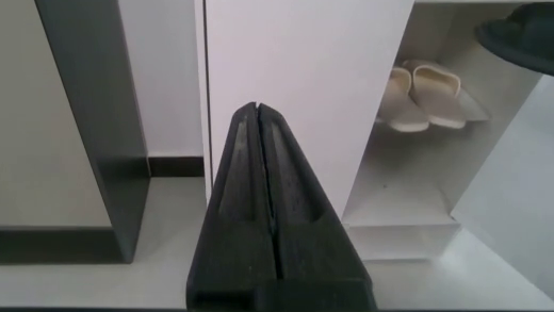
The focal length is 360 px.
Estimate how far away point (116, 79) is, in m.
0.66
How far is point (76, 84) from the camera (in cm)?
48.7
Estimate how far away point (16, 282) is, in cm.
74.9
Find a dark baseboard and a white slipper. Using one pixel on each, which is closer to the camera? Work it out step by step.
Dark baseboard: pixel (167, 166), depth ≈ 94.4 cm
White slipper: pixel (435, 92), depth ≈ 63.6 cm
Depths: 63.6 < 94.4
Closer to the camera: white slipper
